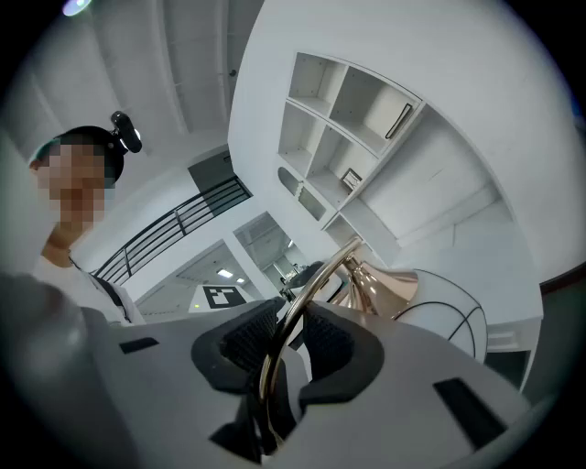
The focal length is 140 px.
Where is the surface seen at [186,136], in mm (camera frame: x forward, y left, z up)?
(3057, 3199, 2913)

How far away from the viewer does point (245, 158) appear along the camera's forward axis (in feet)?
7.053

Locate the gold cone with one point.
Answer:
(385, 286)

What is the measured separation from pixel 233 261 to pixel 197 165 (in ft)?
10.537

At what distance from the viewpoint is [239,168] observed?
2.642m

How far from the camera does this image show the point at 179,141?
2.991m

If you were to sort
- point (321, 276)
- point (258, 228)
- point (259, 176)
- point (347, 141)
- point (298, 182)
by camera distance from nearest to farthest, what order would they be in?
1. point (321, 276)
2. point (347, 141)
3. point (298, 182)
4. point (259, 176)
5. point (258, 228)

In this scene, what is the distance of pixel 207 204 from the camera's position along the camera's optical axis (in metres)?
2.937

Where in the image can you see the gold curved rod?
(315, 278)

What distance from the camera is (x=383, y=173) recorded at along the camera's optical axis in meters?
0.723

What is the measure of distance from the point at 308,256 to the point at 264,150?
5.737 ft

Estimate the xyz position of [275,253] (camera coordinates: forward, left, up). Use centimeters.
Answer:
(453.9, 57.0, -66.7)

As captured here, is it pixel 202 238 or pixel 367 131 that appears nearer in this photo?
pixel 367 131

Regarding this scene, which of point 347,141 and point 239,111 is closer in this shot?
point 347,141

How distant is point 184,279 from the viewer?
9.249ft

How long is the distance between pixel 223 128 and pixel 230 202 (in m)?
2.808

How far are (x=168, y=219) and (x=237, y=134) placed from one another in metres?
2.452

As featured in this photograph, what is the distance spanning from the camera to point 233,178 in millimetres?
3166

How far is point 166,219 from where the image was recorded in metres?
2.536
